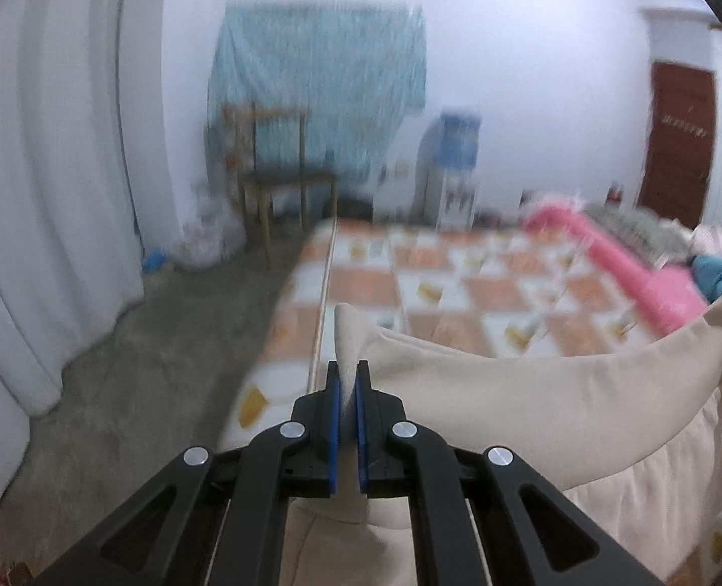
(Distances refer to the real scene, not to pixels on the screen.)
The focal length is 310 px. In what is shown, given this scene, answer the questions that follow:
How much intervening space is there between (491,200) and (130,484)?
239.3 cm

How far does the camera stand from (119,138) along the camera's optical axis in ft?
3.432

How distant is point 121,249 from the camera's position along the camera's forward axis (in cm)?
107.1

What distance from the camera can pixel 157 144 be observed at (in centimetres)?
113.8

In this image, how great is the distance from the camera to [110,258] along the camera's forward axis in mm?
982

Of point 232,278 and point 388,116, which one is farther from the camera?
point 388,116

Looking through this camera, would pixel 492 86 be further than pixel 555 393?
Yes

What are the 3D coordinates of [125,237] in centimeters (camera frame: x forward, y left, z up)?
(110.1, 107.5, 25.6)

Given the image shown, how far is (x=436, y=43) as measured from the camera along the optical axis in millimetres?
1407

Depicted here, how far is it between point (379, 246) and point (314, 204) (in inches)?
51.79

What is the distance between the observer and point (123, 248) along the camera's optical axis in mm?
1082

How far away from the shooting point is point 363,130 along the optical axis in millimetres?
1719

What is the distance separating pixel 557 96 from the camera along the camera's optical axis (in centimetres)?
153.4

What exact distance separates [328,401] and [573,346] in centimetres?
37.9

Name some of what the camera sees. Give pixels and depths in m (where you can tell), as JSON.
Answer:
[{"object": "light blue cloth", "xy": [320, 86], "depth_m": 1.542}, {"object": "large cream-coloured fabric garment", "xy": [521, 402], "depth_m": 0.181}, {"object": "blue water dispenser", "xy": [451, 166]}, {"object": "orange-and-white checked cover", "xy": [446, 277], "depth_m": 0.460}, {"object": "wooden chair", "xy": [280, 176], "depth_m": 1.286}]

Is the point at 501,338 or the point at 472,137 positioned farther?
the point at 472,137

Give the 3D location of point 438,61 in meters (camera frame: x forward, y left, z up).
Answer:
(1.471, -0.492, 1.427)

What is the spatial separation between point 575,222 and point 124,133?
188.6 cm
